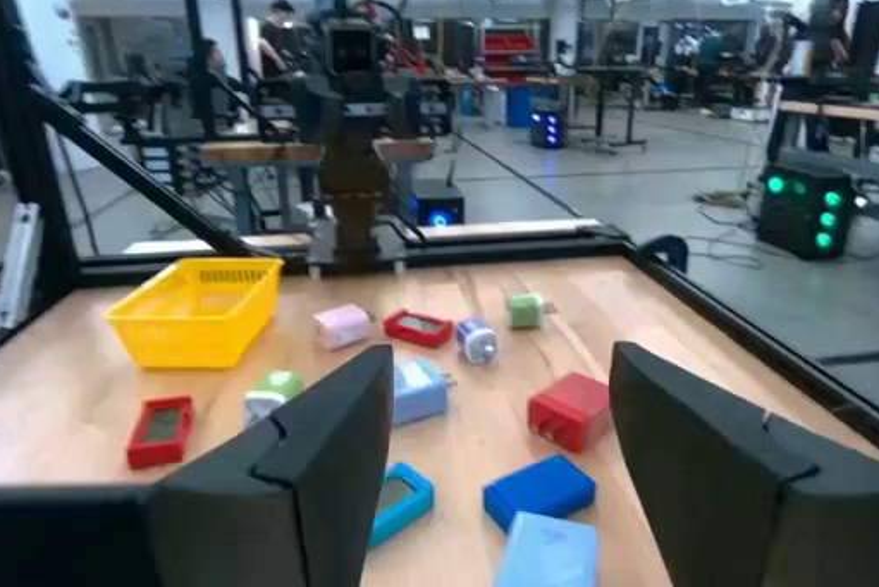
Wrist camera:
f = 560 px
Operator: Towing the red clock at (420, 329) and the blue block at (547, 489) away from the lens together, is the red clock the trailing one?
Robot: No.
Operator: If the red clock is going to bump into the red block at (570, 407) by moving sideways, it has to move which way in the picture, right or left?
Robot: Right.
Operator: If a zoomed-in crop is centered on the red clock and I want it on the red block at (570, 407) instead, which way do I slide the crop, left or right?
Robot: Right.
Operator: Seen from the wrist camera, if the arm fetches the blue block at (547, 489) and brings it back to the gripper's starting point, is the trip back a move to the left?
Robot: Yes.
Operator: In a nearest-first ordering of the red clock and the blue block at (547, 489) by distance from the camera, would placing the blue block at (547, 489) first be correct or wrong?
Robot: Correct.
